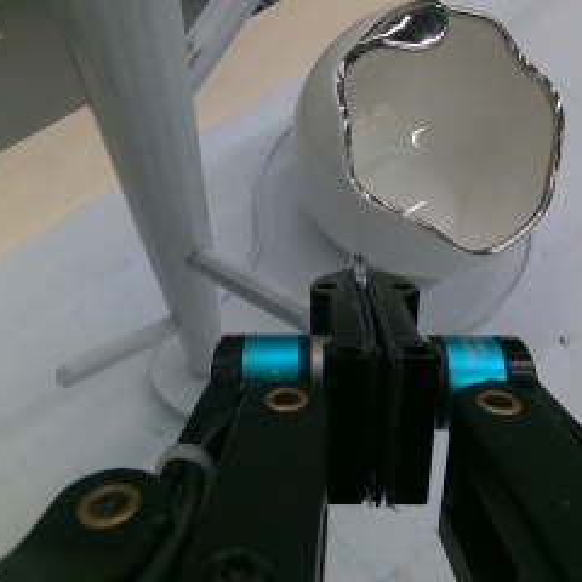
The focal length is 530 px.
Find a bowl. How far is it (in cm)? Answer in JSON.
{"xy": [428, 129], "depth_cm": 29.9}
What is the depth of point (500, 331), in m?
0.302
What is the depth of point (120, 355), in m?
0.174
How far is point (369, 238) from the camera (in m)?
0.238
